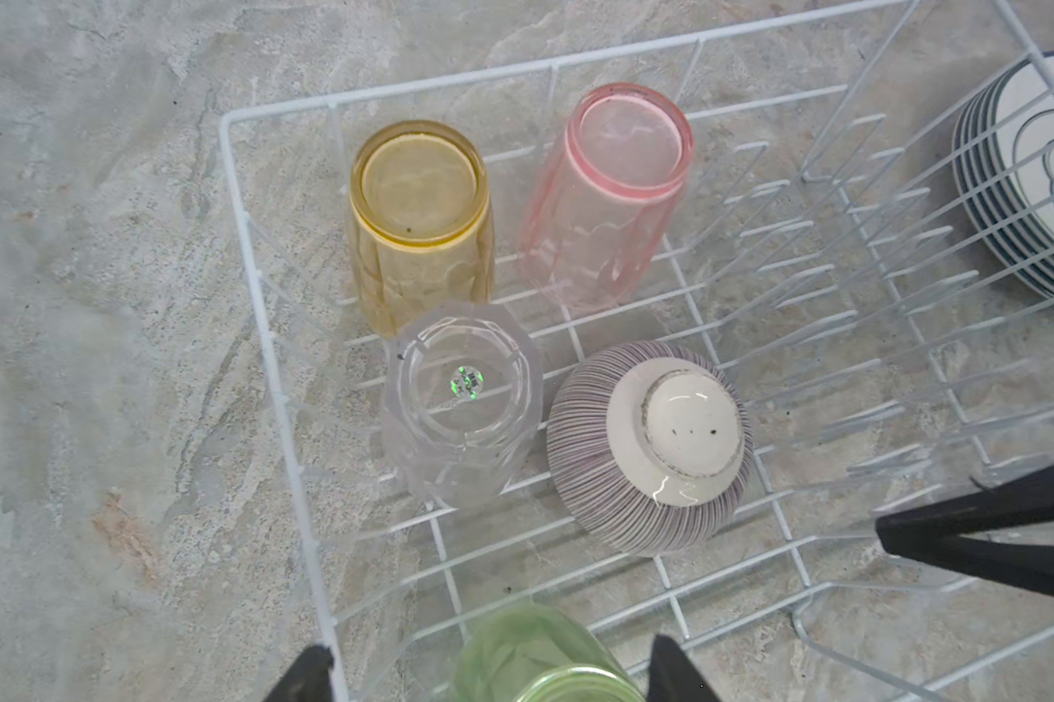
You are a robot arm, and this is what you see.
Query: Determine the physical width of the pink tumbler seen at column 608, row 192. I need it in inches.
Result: 2.6 inches
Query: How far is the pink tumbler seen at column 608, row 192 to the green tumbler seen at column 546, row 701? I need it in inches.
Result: 7.8 inches
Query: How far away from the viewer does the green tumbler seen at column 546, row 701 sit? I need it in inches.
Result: 7.0 inches
